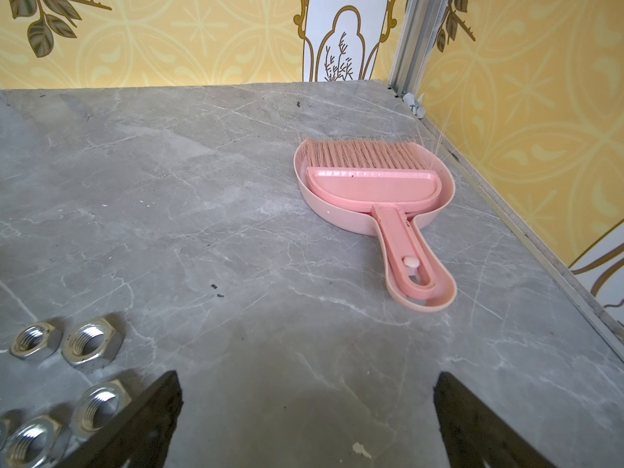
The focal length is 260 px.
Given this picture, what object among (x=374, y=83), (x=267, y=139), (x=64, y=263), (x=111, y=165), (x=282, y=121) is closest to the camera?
(x=64, y=263)

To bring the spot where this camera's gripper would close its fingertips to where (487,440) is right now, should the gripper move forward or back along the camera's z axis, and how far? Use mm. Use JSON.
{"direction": "back", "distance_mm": 25}

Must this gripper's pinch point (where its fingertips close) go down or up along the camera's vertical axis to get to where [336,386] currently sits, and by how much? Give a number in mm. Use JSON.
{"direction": "down", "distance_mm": 32}

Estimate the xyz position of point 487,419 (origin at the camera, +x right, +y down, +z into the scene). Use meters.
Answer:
(0.048, 0.047, 0.073)

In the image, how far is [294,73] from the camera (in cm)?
44.1

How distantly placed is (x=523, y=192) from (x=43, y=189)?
492 millimetres

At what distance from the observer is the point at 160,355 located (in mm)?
153

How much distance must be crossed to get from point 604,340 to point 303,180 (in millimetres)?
247

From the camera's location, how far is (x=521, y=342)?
0.599 ft

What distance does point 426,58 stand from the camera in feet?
1.430

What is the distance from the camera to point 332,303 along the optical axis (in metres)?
0.186

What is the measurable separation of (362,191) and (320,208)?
39mm

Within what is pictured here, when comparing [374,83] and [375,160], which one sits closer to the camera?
[375,160]

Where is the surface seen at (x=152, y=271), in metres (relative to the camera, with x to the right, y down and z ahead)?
(-0.116, 0.025, 0.187)

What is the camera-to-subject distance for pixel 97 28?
1.114 feet

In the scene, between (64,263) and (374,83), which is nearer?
(64,263)

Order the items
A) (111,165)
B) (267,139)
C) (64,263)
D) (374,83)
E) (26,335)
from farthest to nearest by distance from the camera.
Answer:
(374,83)
(267,139)
(111,165)
(64,263)
(26,335)

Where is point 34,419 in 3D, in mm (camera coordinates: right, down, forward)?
(-139, 86, 126)

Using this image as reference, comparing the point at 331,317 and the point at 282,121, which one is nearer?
the point at 331,317

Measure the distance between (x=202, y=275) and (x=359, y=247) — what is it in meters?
0.124

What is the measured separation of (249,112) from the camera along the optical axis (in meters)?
0.347

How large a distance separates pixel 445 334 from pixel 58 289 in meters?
0.263

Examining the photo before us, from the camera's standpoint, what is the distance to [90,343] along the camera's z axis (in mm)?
150

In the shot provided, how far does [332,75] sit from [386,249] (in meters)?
0.386

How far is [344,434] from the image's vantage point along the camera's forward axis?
0.458 ft

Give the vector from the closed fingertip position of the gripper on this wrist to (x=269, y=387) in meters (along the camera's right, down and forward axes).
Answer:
(-0.022, 0.031, 0.054)

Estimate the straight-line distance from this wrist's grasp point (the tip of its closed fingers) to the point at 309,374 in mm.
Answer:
66
